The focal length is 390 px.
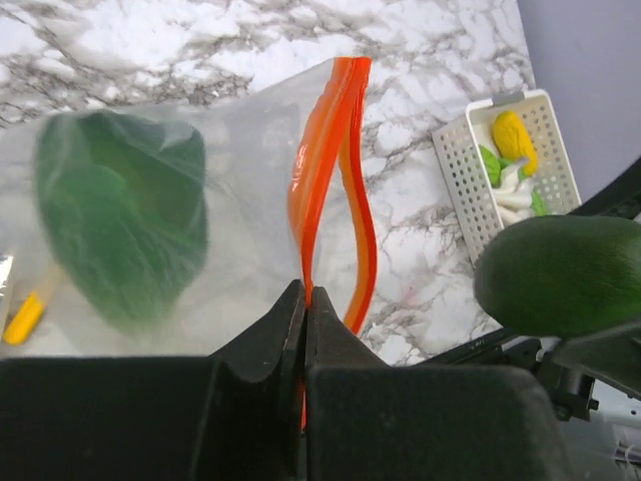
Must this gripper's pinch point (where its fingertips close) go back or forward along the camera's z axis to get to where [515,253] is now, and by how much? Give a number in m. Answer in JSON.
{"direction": "forward", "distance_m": 0.025}

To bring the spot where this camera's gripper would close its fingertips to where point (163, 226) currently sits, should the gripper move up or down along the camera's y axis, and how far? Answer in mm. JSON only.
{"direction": "up", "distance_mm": 37}

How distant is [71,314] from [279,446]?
39.3 centimetres

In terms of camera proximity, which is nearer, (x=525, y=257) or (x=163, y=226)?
(x=525, y=257)

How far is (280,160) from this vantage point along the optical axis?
19.10 inches

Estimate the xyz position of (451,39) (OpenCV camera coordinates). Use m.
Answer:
(0.221, -0.355, 0.672)

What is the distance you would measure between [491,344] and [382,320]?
0.219 meters

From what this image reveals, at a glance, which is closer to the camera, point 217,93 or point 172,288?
point 172,288

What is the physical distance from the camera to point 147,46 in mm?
441

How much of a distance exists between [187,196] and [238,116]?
126 mm

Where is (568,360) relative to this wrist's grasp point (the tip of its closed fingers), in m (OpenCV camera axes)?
(0.116, 0.033, 0.024)

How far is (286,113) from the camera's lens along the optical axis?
1.639 ft

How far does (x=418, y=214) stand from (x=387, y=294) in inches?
5.25

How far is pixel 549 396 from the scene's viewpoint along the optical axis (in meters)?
0.517

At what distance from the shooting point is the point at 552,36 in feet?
2.475

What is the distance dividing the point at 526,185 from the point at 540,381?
0.923 feet

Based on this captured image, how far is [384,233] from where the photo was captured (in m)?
0.562

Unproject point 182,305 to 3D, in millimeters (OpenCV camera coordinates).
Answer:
(-147, 63, 410)

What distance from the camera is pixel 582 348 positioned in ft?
0.558

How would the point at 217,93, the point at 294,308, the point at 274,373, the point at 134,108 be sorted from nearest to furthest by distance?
the point at 274,373 < the point at 294,308 < the point at 134,108 < the point at 217,93

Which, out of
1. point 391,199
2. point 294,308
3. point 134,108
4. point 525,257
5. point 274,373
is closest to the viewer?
point 274,373

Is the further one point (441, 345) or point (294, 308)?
point (441, 345)

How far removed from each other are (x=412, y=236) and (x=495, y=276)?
1.344 feet

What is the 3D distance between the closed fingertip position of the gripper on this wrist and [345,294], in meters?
0.377

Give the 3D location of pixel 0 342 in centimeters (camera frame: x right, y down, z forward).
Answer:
(-29.1, 8.7, 35.0)

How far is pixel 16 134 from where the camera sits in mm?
376

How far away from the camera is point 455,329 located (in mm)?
603
